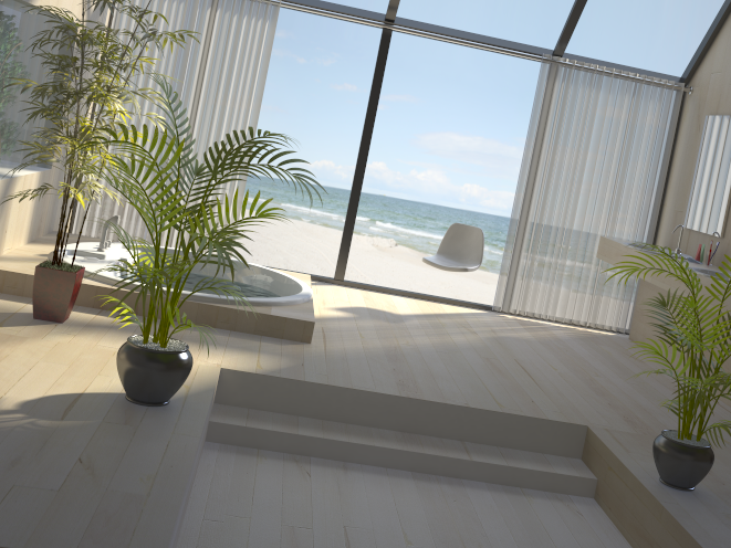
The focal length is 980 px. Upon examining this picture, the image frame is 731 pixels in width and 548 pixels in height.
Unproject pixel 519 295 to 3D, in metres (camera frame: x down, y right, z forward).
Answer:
(0.17, 1.22, 7.78)

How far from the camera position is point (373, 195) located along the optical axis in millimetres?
17988

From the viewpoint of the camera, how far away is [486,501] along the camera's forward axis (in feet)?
14.5

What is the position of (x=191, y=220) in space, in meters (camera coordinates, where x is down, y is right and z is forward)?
(-0.22, -0.69, 3.93)

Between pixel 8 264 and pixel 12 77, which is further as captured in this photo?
pixel 8 264

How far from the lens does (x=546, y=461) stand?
15.9ft

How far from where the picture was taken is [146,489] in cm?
321

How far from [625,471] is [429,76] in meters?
14.0

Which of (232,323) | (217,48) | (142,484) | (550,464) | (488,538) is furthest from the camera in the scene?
(217,48)

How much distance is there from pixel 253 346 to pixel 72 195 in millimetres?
1229

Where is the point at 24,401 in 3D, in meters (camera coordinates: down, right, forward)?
(0.47, -1.26, 3.82)

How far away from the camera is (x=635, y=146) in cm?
769

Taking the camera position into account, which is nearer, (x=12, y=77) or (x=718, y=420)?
(x=12, y=77)

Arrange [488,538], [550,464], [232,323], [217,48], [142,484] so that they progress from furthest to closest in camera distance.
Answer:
[217,48], [232,323], [550,464], [488,538], [142,484]

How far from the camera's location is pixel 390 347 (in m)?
5.90

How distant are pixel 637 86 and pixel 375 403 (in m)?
4.10

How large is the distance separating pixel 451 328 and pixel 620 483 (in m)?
2.56

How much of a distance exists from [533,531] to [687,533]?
69cm

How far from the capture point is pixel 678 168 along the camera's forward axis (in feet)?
25.1

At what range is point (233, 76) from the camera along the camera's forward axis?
737cm

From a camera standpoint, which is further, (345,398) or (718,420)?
(718,420)

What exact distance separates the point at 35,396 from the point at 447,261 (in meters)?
4.03

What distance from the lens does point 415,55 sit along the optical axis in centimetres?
1761
